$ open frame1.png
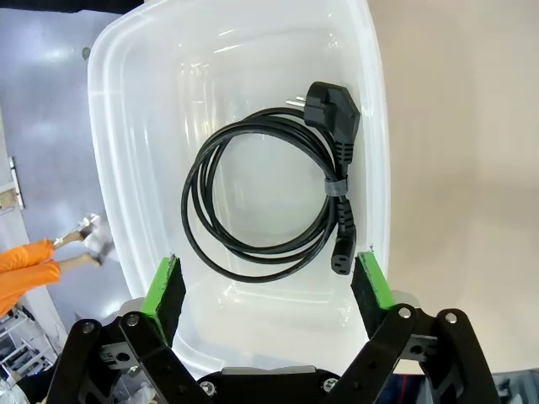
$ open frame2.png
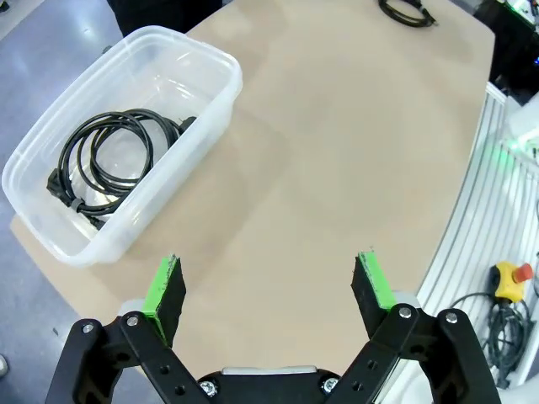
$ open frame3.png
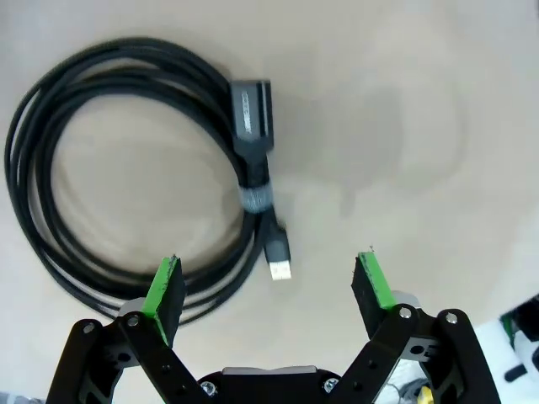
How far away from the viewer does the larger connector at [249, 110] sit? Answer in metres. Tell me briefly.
0.118 meters or so.

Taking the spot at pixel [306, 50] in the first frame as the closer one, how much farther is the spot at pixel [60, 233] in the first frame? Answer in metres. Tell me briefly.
The spot at pixel [60, 233] in the first frame is farther by 1.830 meters.

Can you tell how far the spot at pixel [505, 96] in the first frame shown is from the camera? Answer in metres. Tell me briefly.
The spot at pixel [505, 96] in the first frame shown sits about 0.197 meters away.

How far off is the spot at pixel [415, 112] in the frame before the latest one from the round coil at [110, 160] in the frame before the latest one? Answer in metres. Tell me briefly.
Looks like 0.535 meters.

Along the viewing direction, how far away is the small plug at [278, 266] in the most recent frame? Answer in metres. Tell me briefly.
That's 0.181 meters.

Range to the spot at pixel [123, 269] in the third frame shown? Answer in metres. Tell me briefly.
The spot at pixel [123, 269] in the third frame shown sits about 0.172 meters away.

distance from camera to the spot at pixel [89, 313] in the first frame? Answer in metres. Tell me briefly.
Estimated at 2.294 meters.

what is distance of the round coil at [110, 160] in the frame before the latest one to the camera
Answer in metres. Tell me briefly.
Looks like 0.426 meters.

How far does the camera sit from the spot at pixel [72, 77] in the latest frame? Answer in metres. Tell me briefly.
0.112 meters or so.

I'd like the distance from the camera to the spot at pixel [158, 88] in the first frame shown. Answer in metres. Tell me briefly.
I'd estimate 0.262 meters.

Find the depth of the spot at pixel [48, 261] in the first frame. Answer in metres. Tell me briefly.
I'd say 1.634 meters.

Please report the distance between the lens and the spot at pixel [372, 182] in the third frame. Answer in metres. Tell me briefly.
Around 0.168 meters.

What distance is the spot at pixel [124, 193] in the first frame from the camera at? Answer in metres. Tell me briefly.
It's 0.241 meters away.

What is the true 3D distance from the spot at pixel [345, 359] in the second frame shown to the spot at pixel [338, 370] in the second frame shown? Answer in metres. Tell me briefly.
0.019 meters

